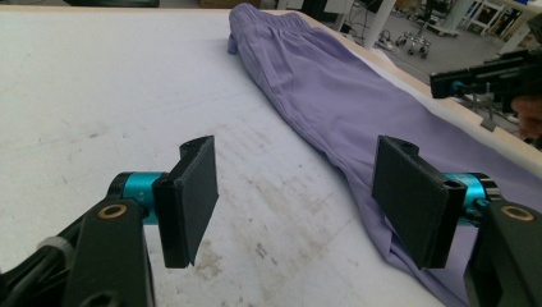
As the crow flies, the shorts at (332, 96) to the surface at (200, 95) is 15.3 centimeters.
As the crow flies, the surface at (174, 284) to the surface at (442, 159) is 27.8 centimeters.
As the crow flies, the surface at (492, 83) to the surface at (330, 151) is 19.8 centimeters.
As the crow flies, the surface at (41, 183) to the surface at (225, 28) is 31.7 centimeters.
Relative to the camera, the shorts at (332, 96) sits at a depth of 32.3 centimeters.
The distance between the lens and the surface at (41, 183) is 15.5 centimeters.
